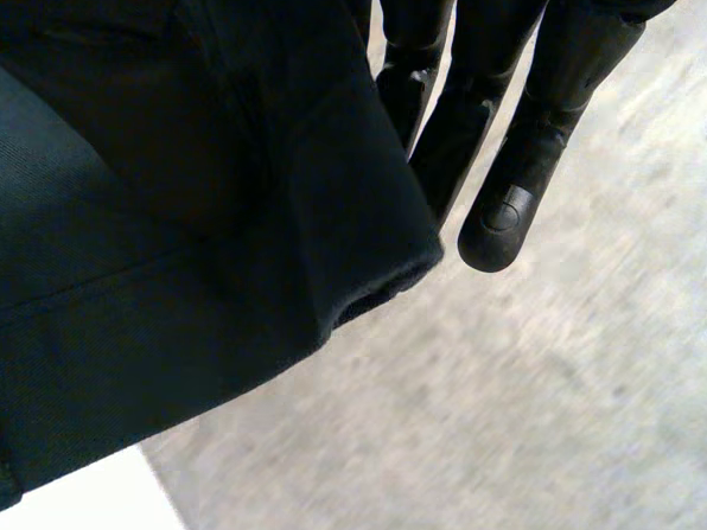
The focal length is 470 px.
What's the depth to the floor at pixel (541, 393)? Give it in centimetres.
Around 63.2 cm
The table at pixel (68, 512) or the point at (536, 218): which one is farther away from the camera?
The point at (536, 218)
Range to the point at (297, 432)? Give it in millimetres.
Around 691 mm
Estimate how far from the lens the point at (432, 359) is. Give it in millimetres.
Around 674 mm
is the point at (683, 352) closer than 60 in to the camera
Yes
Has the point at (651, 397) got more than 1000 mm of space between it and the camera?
No
